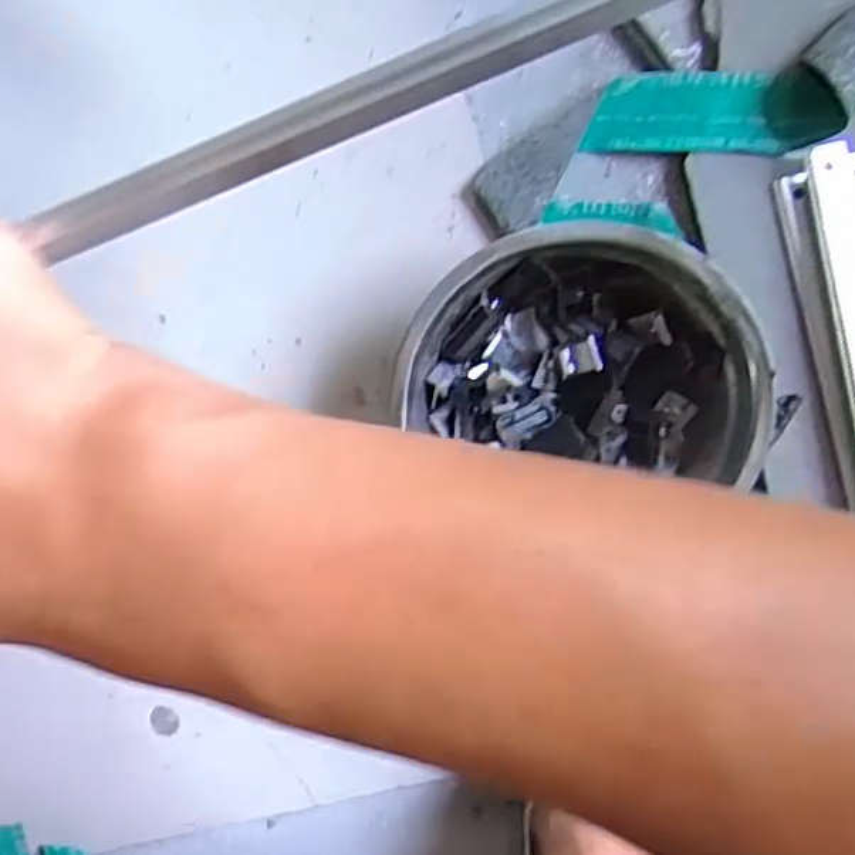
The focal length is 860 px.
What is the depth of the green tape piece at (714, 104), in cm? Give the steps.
Endpoints: (583, 133), (849, 116)
Real span ~ 14.0 cm
Apparent span = sqrt((849 - 583)**2 + (133 - 116)**2) = 267 px
Depth = focal length * real span / apparent span = 860 * 14.0 / 267 = 45.1 cm
